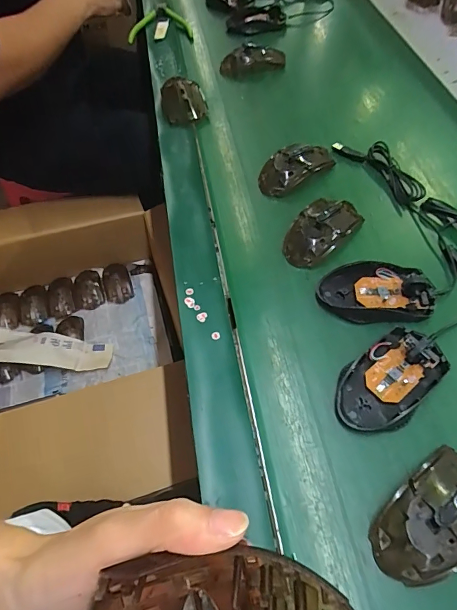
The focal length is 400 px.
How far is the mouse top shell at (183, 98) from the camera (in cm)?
59.3
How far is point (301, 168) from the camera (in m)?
0.485
